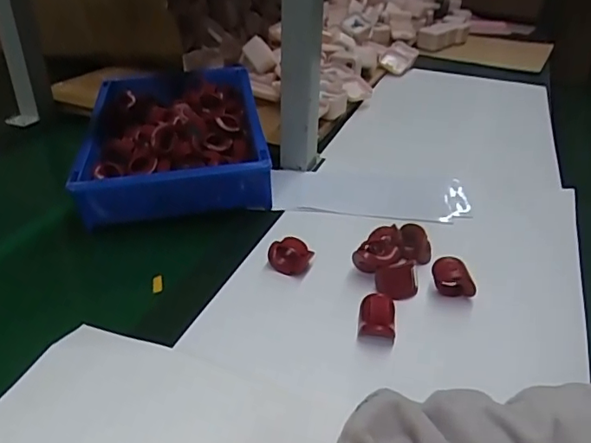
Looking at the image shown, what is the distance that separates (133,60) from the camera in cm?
102.8

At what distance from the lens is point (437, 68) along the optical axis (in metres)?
1.097

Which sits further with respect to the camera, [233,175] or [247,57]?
[247,57]

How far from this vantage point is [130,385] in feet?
1.388

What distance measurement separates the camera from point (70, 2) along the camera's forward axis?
38.52 inches

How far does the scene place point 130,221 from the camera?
582 mm

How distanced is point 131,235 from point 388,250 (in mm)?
296

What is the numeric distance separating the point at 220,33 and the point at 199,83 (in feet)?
1.187

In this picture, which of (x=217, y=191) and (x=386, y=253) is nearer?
(x=386, y=253)

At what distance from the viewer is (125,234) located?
596mm

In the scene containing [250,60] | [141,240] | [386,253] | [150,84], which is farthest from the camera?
[250,60]

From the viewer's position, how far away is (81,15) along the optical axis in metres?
0.987

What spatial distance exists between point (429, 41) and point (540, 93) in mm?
273

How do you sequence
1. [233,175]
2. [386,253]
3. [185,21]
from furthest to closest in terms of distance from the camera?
[185,21] > [233,175] > [386,253]

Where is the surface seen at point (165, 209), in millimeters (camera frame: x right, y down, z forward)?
(-144, -13, 576)

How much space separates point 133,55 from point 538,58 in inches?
35.69

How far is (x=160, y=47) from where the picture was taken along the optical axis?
38.46 inches

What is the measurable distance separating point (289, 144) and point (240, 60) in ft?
1.124

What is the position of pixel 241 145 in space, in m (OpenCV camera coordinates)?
(-0.067, -0.094, 0.650)

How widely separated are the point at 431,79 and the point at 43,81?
0.728 meters

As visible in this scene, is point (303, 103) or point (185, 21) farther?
point (185, 21)

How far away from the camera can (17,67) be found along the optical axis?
2.626 feet

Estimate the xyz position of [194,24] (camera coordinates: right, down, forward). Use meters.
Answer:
(-0.196, -0.382, 1.011)
